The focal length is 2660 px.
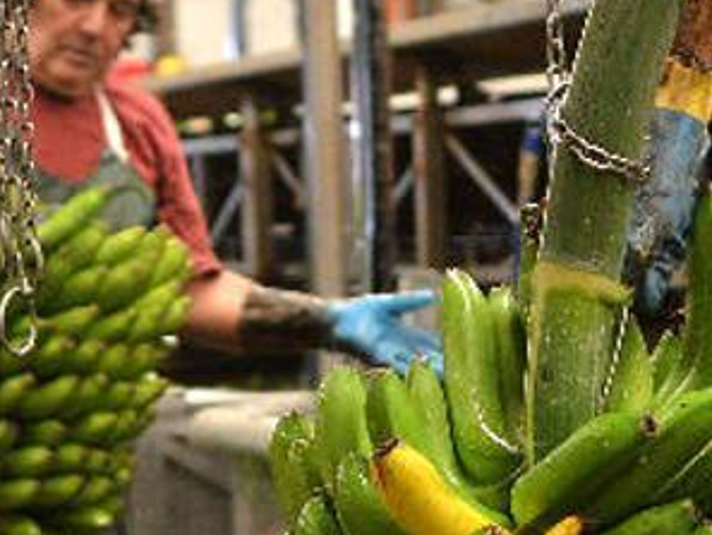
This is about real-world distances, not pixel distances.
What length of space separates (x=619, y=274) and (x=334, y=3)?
350 cm

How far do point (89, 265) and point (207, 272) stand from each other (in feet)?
1.77

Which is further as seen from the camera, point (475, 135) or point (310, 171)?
point (475, 135)

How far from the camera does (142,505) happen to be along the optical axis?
520cm

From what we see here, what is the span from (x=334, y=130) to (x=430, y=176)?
4.19 ft

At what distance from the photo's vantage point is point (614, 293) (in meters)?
2.02

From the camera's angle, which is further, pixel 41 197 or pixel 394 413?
pixel 41 197

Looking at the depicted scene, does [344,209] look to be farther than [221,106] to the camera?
No

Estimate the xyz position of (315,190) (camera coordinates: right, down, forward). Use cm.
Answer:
(-8, -16, 553)

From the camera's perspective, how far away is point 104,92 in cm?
466

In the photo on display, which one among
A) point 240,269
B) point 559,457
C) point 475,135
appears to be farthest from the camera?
point 240,269

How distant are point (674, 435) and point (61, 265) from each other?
197 cm

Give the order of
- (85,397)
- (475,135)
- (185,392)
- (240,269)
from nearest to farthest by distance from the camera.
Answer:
(85,397)
(185,392)
(475,135)
(240,269)

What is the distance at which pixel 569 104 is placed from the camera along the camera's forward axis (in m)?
2.05

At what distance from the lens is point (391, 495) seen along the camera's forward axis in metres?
1.88

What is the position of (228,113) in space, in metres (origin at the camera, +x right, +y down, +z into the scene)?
(-0.44, -0.54, 9.31)

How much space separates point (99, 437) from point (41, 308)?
8.0 inches

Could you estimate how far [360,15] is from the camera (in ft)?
16.8

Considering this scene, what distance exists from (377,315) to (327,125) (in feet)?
6.01

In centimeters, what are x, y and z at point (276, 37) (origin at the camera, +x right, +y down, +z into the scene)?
(-49, -143, 1650)

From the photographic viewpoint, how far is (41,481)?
3.71 m

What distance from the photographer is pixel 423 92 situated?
6.68 meters

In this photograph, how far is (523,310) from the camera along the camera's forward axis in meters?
2.17
